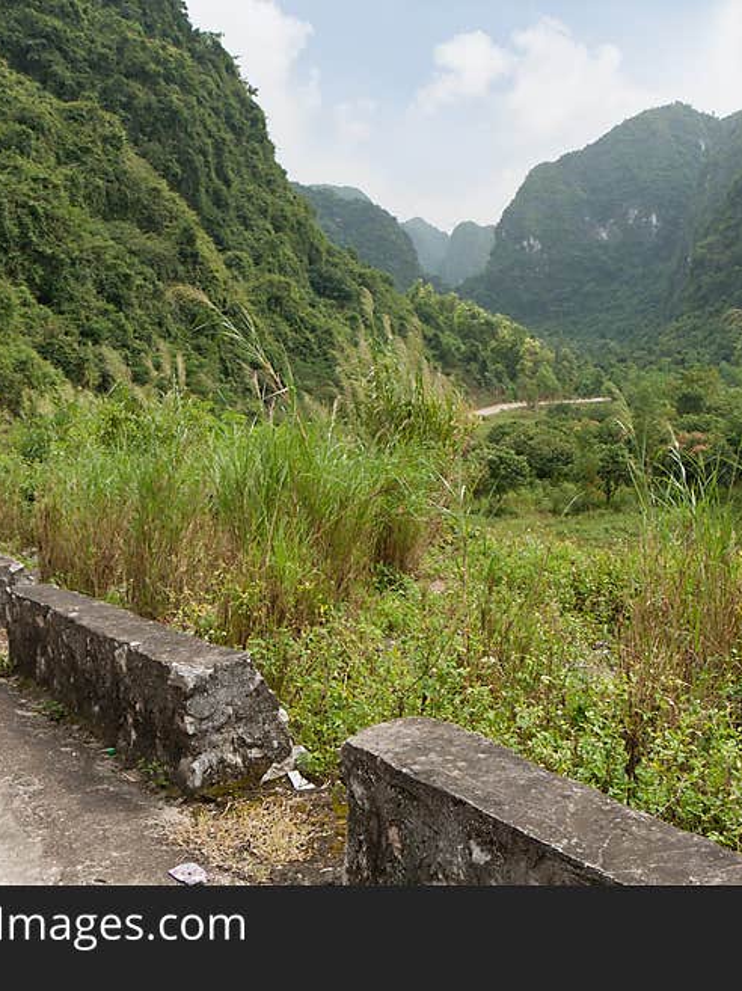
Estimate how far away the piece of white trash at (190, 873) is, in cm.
211.9
